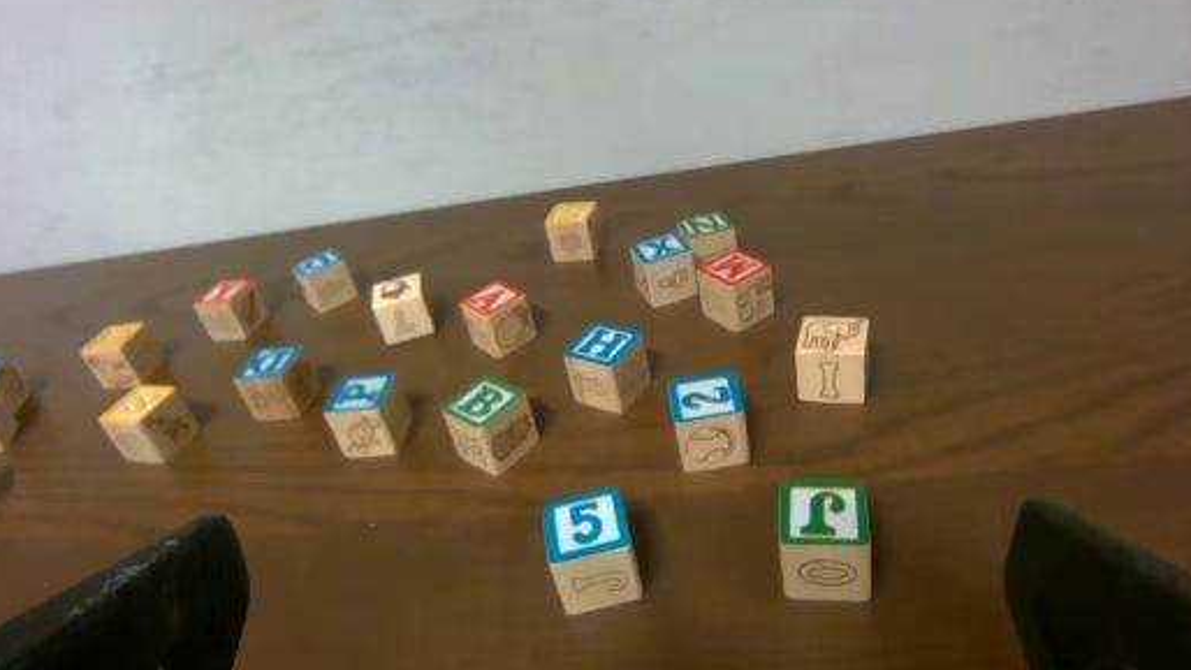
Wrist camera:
The pale picture cube at (833, 365) is roughly 0.03 m across.
Measured from the camera, the pale picture cube at (833, 365) is 0.34 m away.
